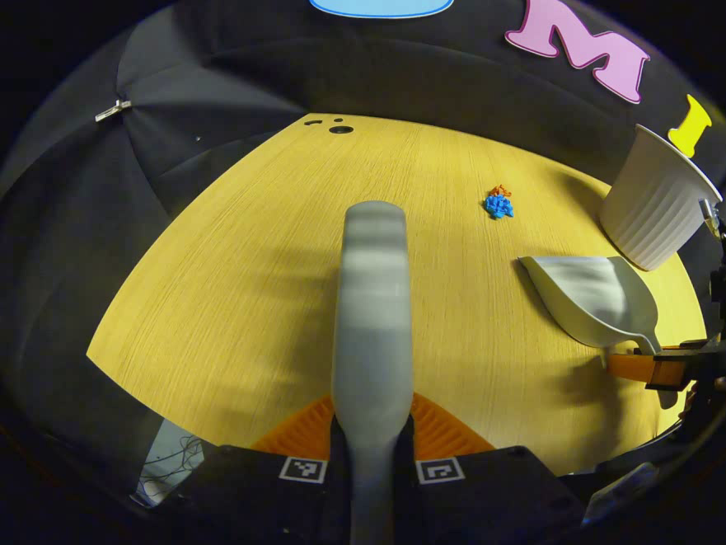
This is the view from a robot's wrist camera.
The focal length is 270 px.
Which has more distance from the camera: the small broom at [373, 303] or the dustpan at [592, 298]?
The farther one is the dustpan.
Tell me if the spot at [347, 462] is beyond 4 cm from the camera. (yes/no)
Yes
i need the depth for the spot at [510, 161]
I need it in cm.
Approximately 45.5 cm.
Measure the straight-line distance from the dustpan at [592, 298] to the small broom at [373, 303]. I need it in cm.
About 29.0 cm.
